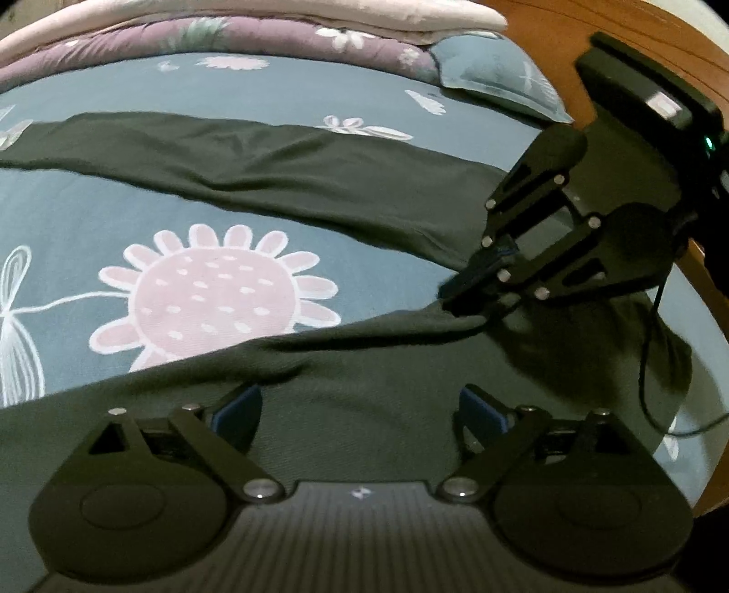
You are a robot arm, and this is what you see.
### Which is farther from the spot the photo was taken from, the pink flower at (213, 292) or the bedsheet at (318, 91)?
the bedsheet

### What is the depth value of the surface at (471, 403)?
around 13.0 centimeters

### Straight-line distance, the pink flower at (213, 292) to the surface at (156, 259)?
around 4.8 centimeters

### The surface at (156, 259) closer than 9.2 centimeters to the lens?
no

